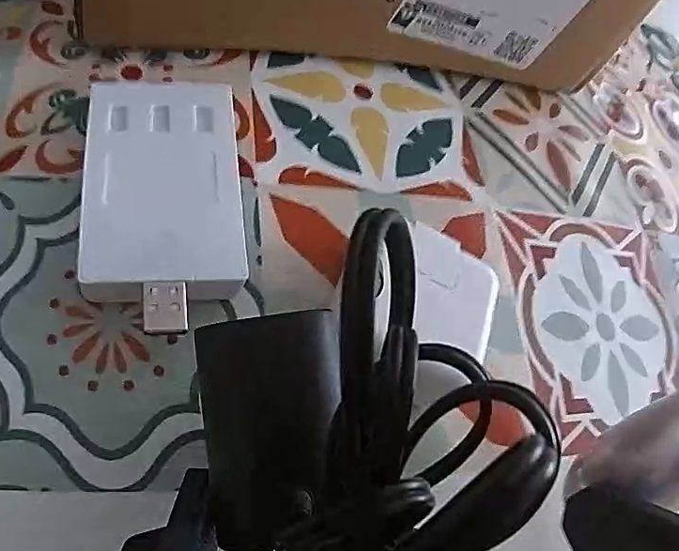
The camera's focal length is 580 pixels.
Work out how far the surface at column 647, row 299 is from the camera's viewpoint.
About 23.7 cm.

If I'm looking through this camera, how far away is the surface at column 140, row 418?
The camera is 15.3 cm from the surface at column 140, row 418.

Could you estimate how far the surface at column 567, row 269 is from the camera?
Its depth is about 22.7 cm.

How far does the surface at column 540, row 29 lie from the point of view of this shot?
Roughly 22.6 cm.

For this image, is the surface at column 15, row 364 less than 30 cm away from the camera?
yes

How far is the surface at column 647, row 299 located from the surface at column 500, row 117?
My estimate is 10.6 cm.

